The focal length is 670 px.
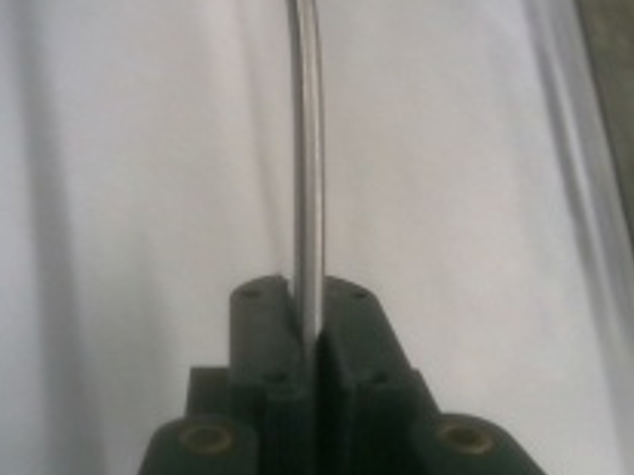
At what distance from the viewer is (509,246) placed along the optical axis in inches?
7.74

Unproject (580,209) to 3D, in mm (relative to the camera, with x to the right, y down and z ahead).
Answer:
(82, -8, 222)

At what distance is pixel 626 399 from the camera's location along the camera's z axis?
21.0 centimetres

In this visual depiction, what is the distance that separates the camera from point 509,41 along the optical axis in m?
0.22

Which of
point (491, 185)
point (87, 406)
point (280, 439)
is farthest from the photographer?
point (491, 185)

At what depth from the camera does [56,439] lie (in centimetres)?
10.9

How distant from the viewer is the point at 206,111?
14.6 cm

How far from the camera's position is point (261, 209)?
14.8 cm

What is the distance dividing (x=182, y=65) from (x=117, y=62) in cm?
1.5

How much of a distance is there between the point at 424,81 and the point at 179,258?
9.5 cm

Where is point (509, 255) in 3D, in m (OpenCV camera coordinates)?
(0.054, 0.006, 0.195)

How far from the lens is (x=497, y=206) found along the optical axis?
7.78 inches

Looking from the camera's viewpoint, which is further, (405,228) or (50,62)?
(405,228)

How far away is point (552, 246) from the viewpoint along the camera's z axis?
208 millimetres

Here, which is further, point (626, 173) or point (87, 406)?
point (626, 173)

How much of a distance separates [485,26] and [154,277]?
0.14m

